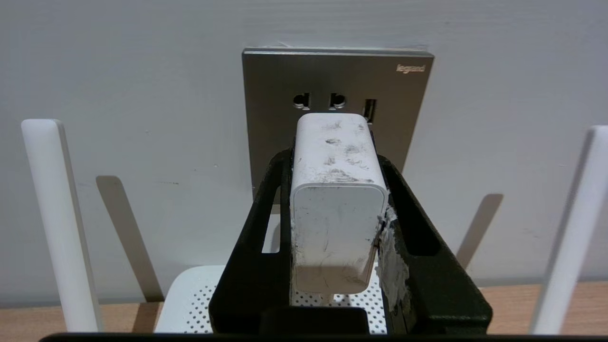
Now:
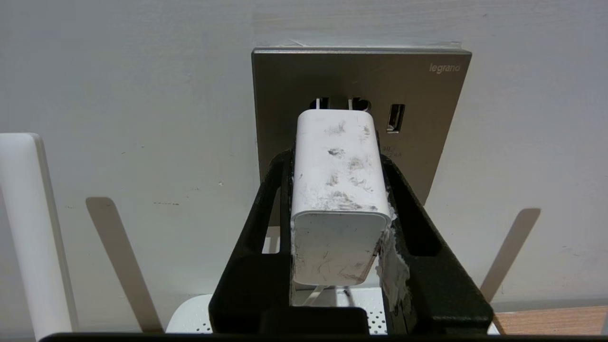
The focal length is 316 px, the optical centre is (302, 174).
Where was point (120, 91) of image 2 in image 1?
[128, 83]
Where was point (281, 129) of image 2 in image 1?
[268, 120]
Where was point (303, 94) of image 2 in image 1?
[288, 90]
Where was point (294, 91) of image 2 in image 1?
[279, 86]
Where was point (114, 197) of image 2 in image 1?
[120, 176]
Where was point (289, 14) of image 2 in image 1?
[275, 19]
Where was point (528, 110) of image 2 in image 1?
[488, 107]
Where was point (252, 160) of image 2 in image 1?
[244, 146]
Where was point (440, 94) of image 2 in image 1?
[408, 91]
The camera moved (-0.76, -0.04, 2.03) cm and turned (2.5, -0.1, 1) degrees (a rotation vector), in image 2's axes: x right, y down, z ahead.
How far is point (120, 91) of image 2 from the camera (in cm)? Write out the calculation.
Match in image 1: (128, 83)
Lens distortion: small
With the camera's turn undone = (128, 83) rotated by (-2.5, 0.1, -1) degrees = (129, 101)
Disparity in y = 101 - 91 = 10 px
Pixels from centre = 101 - 174 = -73 px
Depth = (focal length * move down - pixels from centre * move ahead) / disparity = (316 * (-0.04) - (-73) * 2.03) / 10 = (-12.64 - (-148.19)) / 10 = 135.55 / 10 = 13.6 cm
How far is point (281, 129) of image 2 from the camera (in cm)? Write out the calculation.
Match in image 1: (268, 120)
Lens distortion: small
With the camera's turn undone = (268, 120) rotated by (-2.5, 0.1, -1) degrees = (268, 135)
Disparity in x = 268 - 281 = -13 px
Pixels from centre = 268 - 302 = -34 px
Depth = (focal length * move right - pixels from centre * move ahead) / disparity = (316 * (-0.76) - (-34) * 2.03) / (-13) = (-240.16 - (-69.02)) / (-13) = -171.14 / (-13) = 13.2 cm
